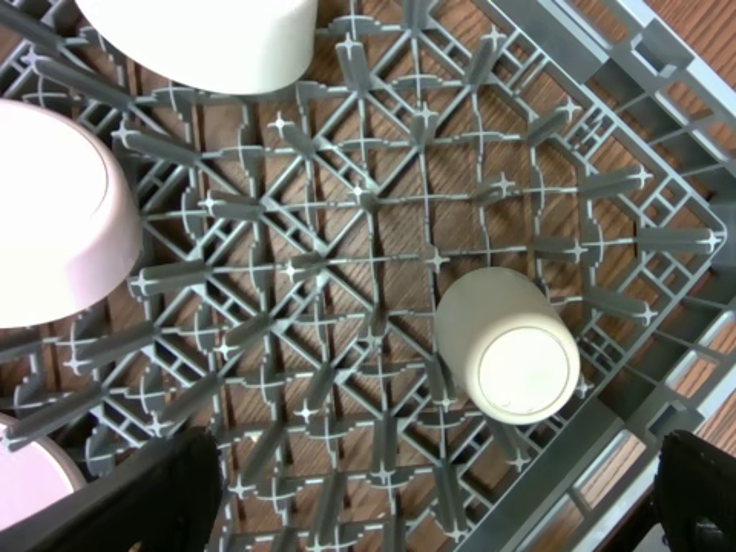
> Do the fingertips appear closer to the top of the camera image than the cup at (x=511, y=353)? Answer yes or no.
no
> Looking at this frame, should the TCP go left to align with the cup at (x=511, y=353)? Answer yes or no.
no
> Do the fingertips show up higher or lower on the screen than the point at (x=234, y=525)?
higher
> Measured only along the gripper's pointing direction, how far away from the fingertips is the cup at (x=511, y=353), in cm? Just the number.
13
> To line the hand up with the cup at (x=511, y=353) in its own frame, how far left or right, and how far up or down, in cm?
4 to the right / 6 down
